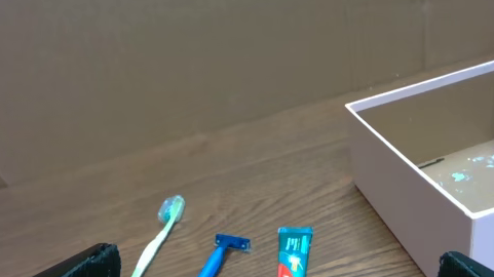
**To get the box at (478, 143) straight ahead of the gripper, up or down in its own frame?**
Down.

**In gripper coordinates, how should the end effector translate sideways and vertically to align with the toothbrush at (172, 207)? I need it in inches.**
5.2 inches left, then 7.1 inches down.

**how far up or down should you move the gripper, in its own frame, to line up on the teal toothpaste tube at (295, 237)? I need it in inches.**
6.1 inches down.

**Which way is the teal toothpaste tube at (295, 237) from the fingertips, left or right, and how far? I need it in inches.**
0.7 inches right.

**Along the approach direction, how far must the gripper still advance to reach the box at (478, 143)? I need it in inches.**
11.6 inches.

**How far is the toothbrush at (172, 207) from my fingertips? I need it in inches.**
13.7 inches.

